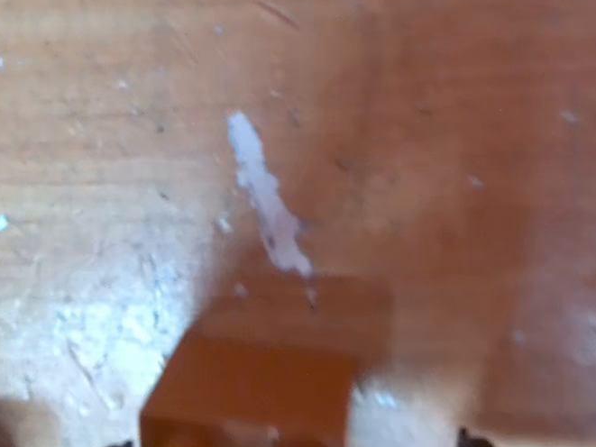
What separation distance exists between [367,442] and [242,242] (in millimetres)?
41

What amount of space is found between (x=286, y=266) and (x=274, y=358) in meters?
0.01

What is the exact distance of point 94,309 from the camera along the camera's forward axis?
11.4 cm

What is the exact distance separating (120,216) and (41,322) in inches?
1.08

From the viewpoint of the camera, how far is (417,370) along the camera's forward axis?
108 millimetres

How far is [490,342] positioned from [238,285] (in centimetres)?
4.3

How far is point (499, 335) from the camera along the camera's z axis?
0.336ft

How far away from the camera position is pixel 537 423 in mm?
107

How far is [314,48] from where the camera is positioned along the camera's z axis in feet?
0.29

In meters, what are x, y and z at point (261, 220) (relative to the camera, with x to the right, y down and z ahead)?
(-0.006, -0.001, 0.102)

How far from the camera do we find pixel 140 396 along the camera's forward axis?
0.12 m

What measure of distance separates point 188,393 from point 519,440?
5.6cm

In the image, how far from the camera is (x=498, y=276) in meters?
0.10

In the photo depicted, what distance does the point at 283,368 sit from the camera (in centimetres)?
10.6

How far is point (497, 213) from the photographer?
95 mm

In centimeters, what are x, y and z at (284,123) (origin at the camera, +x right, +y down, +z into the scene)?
(-0.2, -1.5, 9.5)

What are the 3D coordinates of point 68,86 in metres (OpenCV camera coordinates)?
(-0.038, -0.022, 0.099)

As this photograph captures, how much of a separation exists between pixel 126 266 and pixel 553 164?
0.07 meters
